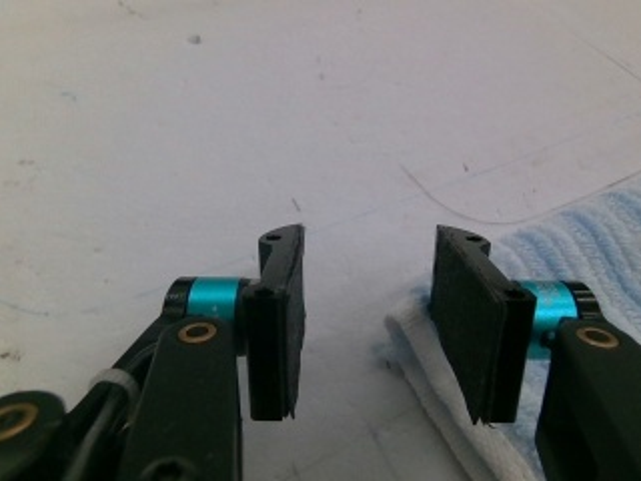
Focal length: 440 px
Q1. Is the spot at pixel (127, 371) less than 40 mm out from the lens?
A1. nope

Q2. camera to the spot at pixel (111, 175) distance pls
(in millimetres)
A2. 141 mm

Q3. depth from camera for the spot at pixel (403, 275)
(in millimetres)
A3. 129 mm

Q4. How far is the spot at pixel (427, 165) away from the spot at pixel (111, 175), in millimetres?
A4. 108 mm

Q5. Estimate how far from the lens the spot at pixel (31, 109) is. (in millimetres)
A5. 155 mm

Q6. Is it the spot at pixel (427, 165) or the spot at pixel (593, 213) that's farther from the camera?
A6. the spot at pixel (427, 165)

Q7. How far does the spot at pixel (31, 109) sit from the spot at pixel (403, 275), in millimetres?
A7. 142 mm

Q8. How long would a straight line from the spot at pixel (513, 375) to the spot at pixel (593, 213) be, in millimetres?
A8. 90 mm

